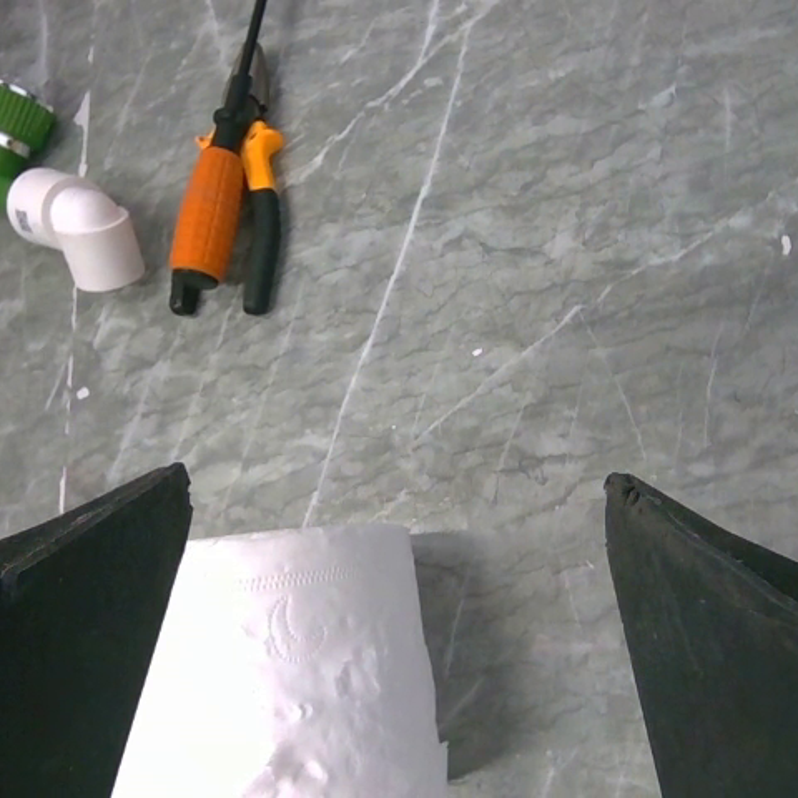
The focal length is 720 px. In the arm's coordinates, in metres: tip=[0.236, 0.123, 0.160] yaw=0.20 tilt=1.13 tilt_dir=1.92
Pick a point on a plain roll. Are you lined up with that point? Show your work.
Plain roll: at (285, 710)
Going straight down, the gripper lands at: (522, 525)
Gap right in the image ≈ -0.049 m
Gap up in the image ≈ -0.054 m
Image right, in the arm's axes = (cos(yaw), sin(yaw)) = (cos(0.20), sin(0.20)) = (0.980, 0.199)
Image up, in the arm's axes = (-sin(yaw), cos(yaw)) = (-0.199, 0.980)
Move = gap right × image right + gap up × image up = -0.049 × (0.980, 0.199) + (-0.054) × (-0.199, 0.980) = (-0.037, -0.063) m
Goal = tip + move = (0.236, 0.123) + (-0.037, -0.063) = (0.199, 0.060) m
Length of the move = √((-0.037)² + (-0.063)²) = 0.073 m
Lined up (within 0.02 m)? 0.073 ≥ 0.02, so no
